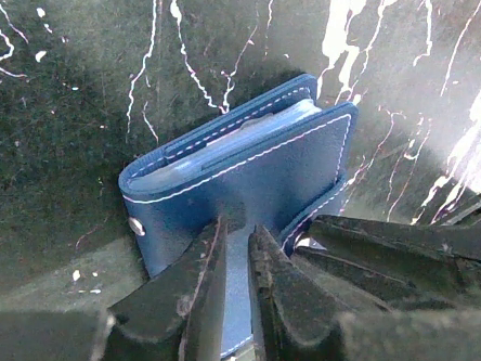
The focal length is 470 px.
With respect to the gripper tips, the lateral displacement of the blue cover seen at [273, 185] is 13 mm to the right.
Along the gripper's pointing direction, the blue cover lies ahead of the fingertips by 11 mm.
